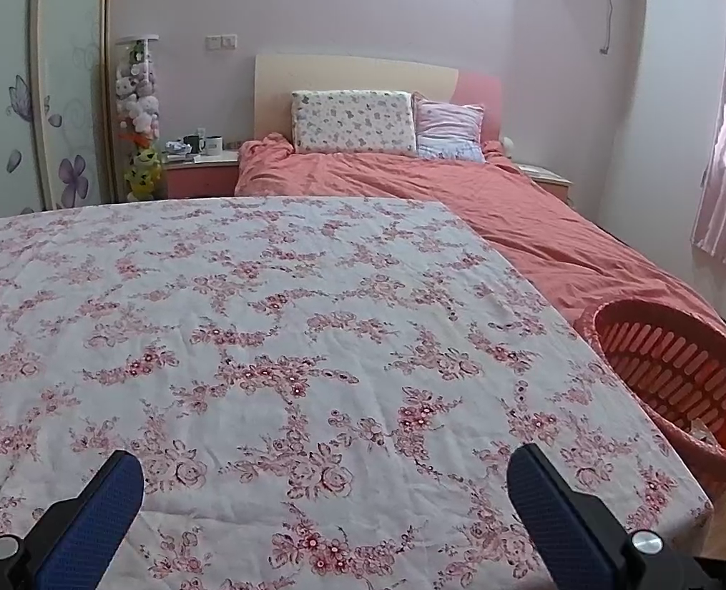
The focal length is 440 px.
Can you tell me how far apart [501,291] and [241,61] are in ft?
7.821

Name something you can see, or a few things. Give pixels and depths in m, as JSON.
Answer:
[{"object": "table", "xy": [201, 348], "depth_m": 0.300}]

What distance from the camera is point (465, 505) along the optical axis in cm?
20.6

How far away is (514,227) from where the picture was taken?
4.980 ft

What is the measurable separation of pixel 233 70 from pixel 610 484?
2611 mm

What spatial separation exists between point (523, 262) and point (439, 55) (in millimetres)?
1847

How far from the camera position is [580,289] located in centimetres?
106.0

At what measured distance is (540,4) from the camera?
2335mm

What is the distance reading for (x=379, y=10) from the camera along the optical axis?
2.230 metres

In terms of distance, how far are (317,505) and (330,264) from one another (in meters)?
0.279

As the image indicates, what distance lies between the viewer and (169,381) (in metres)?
0.264

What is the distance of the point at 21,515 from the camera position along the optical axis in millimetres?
152

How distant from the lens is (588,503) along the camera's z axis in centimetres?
8.0

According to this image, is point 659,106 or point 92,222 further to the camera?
point 659,106

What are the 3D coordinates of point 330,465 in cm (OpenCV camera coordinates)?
(-1.7, 9.0, 22.2)

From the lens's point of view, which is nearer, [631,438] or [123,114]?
[631,438]

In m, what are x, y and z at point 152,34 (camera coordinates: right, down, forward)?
(-1.162, -1.532, 2.010)

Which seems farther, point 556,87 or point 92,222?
point 556,87
